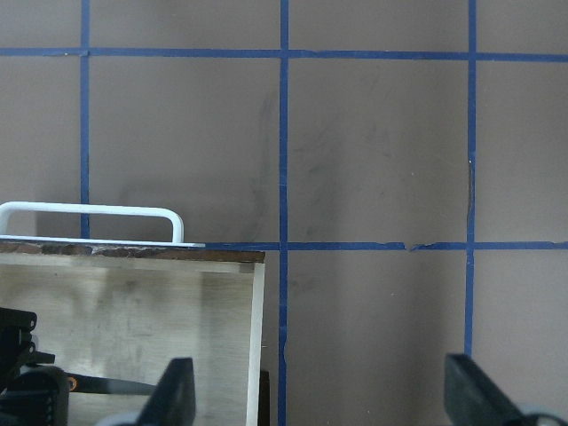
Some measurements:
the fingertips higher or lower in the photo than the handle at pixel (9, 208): Lower
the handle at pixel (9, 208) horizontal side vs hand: Left
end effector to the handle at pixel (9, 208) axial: 8in
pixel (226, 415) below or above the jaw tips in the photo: Below
